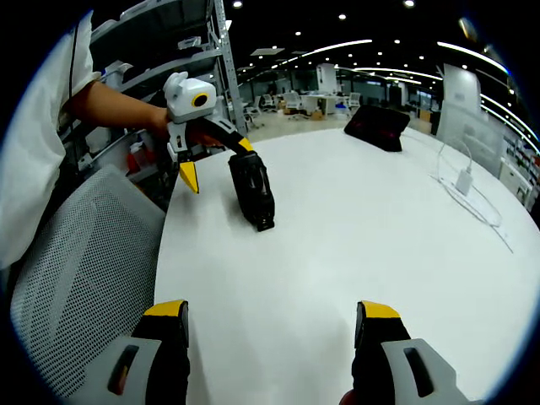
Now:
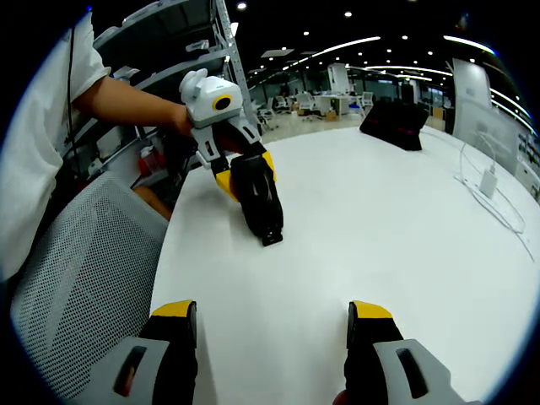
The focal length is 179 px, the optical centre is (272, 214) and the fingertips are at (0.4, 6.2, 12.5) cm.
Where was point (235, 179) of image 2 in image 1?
[235, 174]
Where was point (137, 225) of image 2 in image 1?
[136, 217]
